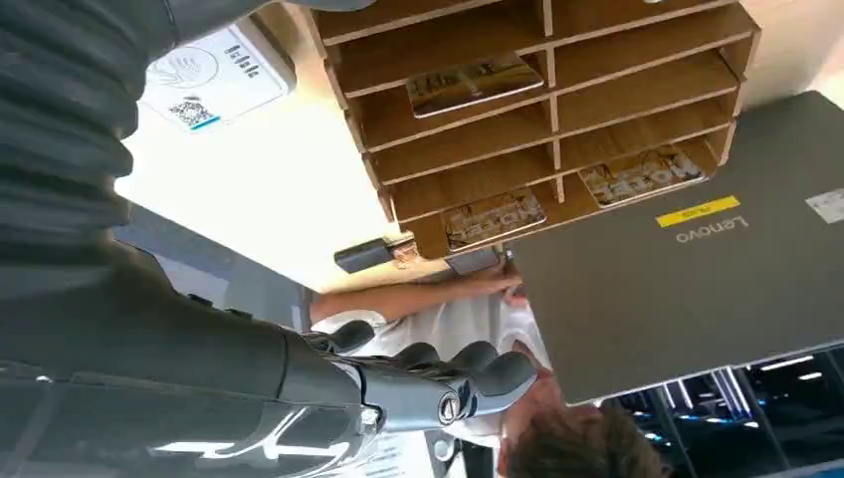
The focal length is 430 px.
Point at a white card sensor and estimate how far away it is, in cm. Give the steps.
Location: (214, 76)
Opposite edges: (151, 107), (277, 51)
Apparent size = √((277 - 151)² + (107 - 51)²) = 138 px
True size ≈ 8.5 cm
Distance from the camera = focal length · true size / apparent size = 430 · 8.5 / 138 = 26.5 cm
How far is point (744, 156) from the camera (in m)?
0.423
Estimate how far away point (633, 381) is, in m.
0.341
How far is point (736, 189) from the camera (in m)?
0.406
